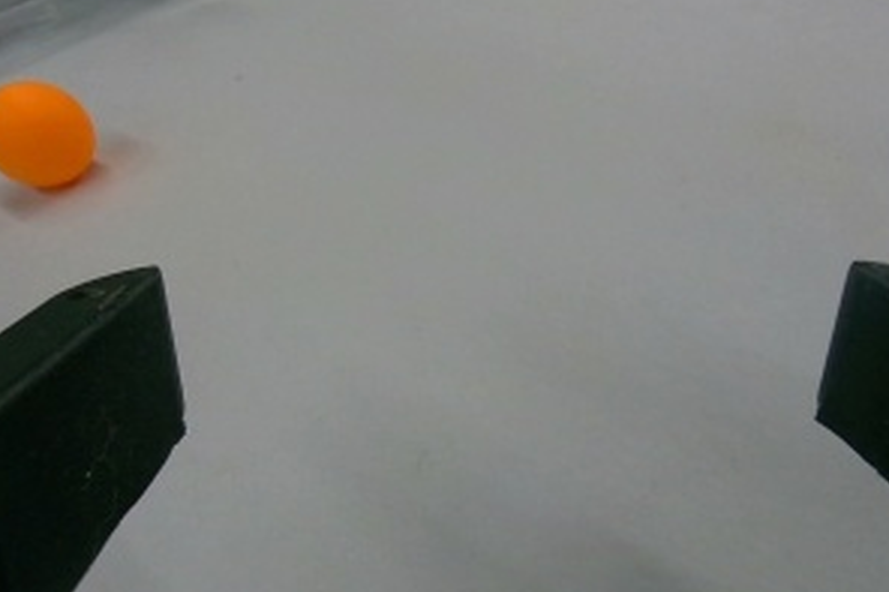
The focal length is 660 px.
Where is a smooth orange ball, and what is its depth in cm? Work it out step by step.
Position in the image: (34, 130)
Endpoints: (36, 82), (36, 184)
Apparent span = 184 − 82 = 102 px
True span ≈ 4.0 cm
Depth = focal length × true span ÷ apparent span = 660 × 4.0 ÷ 102 = 25.9 cm
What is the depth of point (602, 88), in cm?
27.7
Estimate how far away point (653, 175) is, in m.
0.226
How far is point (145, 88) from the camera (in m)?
0.329
